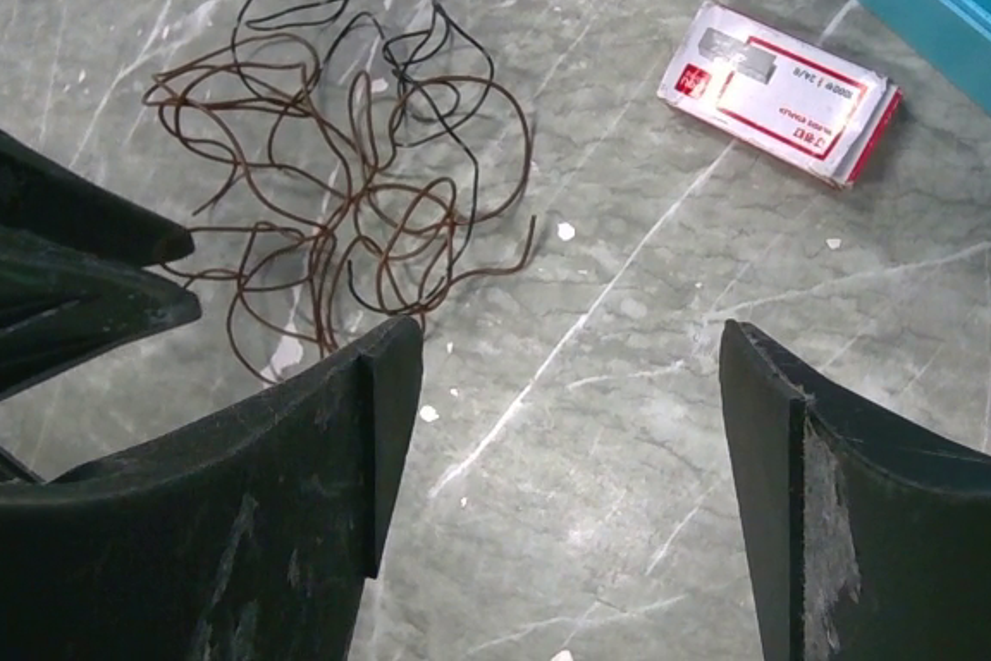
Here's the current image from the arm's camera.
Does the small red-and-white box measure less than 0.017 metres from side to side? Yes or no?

No.

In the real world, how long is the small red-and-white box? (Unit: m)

0.072 metres.

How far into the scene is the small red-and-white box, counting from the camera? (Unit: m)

0.240 metres.

